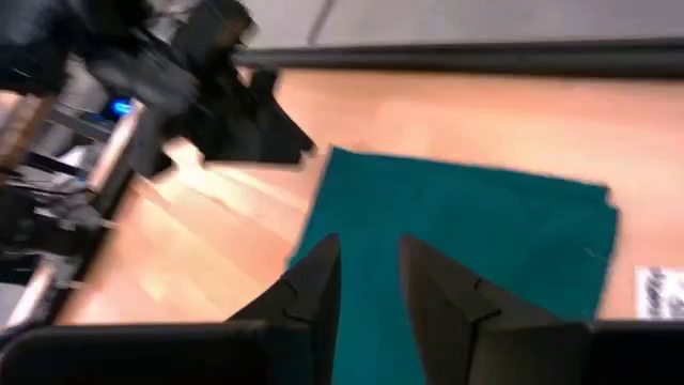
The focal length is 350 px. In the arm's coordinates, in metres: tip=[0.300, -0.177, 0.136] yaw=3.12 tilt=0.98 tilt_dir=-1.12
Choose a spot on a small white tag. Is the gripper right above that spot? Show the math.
Small white tag: at (658, 281)
Going straight down, the gripper lands at: (489, 307)
Gap right in the image ≈ 0.085 m
Gap up in the image ≈ 0.006 m
Image right, in the arm's axes = (cos(yaw), sin(yaw)) = (cos(3.12), sin(3.12)) = (-1.000, 0.022)
Image up, in the arm's axes = (-sin(yaw), cos(yaw)) = (-0.022, -1.000)
Move = gap right * image right + gap up * image up = 0.085 * (-1.000, 0.022) + 0.006 * (-0.022, -1.000) = (-0.085, -0.004) m
Goal = tip + move = (0.300, -0.177) + (-0.085, -0.004) = (0.215, -0.181) m
Length of the move = sqrt((-0.085)^2 + (-0.004)^2) = 0.085 m
Lined up (within 0.02 m)? 0.085 >= 0.02, so no
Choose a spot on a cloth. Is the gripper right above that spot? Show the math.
Cloth: at (524, 225)
Going straight down, the gripper lands at: (489, 307)
Gap right in the image ≈ 0.031 m
Gap up in the image ≈ 0.048 m
Image right, in the arm's axes = (cos(yaw), sin(yaw)) = (cos(3.12), sin(3.12)) = (-1.000, 0.022)
Image up, in the arm's axes = (-sin(yaw), cos(yaw)) = (-0.022, -1.000)
Move = gap right * image right + gap up * image up = 0.031 * (-1.000, 0.022) + 0.048 * (-0.022, -1.000) = (-0.032, -0.047) m
Goal = tip + move = (0.300, -0.177) + (-0.032, -0.047) = (0.268, -0.224) m
Length of the move = sqrt((-0.032)^2 + (-0.047)^2) = 0.057 m
Lined up (within 0.02 m)? 0.057 >= 0.02, so no
